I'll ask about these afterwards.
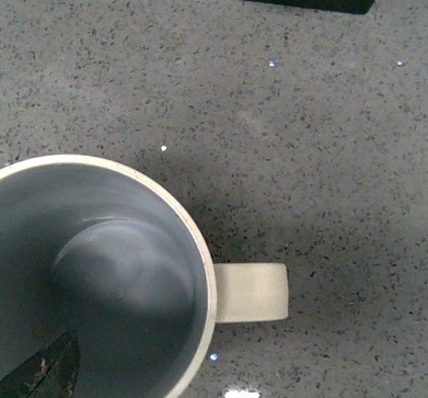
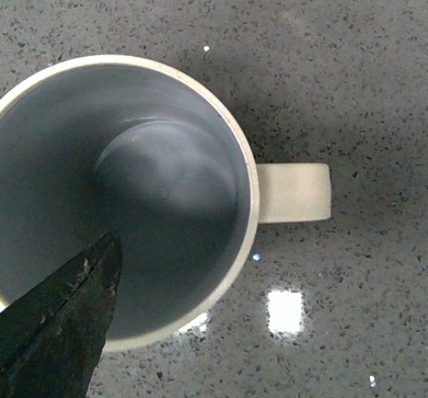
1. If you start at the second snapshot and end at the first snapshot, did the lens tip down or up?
up
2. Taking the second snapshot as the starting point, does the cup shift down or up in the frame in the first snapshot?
down
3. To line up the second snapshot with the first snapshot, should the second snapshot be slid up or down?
down
